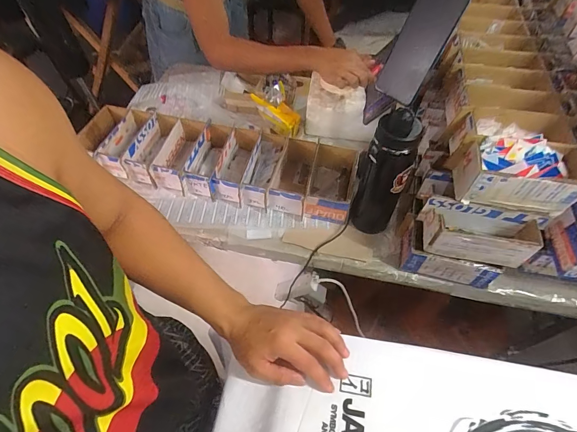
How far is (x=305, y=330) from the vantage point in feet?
1.383

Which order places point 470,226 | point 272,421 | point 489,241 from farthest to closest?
point 470,226 → point 489,241 → point 272,421

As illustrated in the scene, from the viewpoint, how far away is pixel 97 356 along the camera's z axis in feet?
0.772

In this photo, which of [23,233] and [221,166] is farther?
[221,166]

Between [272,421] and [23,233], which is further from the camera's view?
[272,421]

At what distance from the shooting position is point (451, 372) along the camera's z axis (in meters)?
0.421

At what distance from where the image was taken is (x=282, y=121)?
836mm

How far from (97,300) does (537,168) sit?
592mm

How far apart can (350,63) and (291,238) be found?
42.2 cm

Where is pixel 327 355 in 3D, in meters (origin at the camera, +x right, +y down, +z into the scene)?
(0.048, 0.169, 0.408)

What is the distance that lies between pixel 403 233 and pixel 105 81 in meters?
1.958

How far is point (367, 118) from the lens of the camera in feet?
2.505

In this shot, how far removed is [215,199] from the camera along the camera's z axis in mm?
731

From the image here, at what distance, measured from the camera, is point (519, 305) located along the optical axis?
0.649m

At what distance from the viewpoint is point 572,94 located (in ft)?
1.970

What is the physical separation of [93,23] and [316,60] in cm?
137.2

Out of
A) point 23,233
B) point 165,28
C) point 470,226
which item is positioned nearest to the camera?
point 23,233

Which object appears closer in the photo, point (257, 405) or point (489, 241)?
point (257, 405)

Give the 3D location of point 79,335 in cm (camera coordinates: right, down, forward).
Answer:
(-13.5, 7.7, 21.8)

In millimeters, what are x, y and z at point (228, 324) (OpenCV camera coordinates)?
(-75, 137, 426)

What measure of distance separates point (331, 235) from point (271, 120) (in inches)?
13.87

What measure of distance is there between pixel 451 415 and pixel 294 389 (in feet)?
0.610

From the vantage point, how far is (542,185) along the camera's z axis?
0.480m
